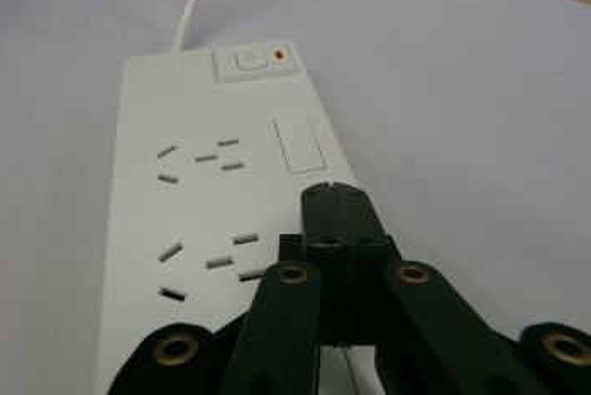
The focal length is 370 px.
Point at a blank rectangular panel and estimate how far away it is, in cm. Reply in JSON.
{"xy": [298, 144], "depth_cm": 14.1}
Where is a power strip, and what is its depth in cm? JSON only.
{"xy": [195, 209], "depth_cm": 12.2}
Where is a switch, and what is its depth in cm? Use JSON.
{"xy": [249, 60], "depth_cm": 17.1}
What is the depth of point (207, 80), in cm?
16.5
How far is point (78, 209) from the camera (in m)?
0.149
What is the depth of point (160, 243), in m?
0.114
